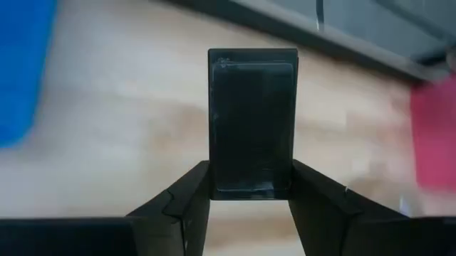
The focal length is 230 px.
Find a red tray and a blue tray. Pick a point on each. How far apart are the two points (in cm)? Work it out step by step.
Red tray: pixel (433, 135), depth ≈ 37.4 cm
Blue tray: pixel (26, 67), depth ≈ 16.5 cm
Offset in the image plane ≈ 48.4 cm
Depth offset = 37.4 − 16.5 = 20.9 cm
Straight-line distance = √(offset in the image plane² + depth offset²) = √(48.4² + 20.9²) = 52.7 cm
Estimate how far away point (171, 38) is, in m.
0.22
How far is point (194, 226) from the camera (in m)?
0.07
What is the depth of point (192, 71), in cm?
22.7
